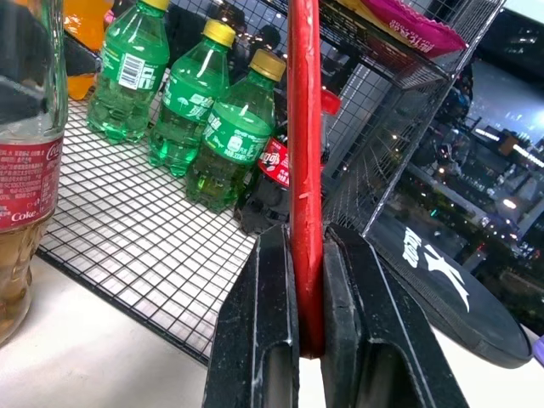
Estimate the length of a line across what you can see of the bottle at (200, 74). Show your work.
Actual size ~ 15.3 cm
Edge pixels: (158, 165), (224, 24)
Size in pixels = sqrt((224 - 158)**2 + (165 - 24)**2) = 156 px
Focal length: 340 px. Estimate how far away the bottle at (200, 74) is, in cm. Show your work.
Depth = focal length * actual size / size in pixels = 340 * 15.3 / 156 = 33.3 cm
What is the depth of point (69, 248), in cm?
21.2
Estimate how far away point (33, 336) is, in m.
0.159
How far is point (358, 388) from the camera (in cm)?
6.2
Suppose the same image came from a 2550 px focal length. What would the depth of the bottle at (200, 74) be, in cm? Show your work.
Depth = focal length * actual size / size in pixels = 2550 * 15.3 / 156 = 250.1 cm
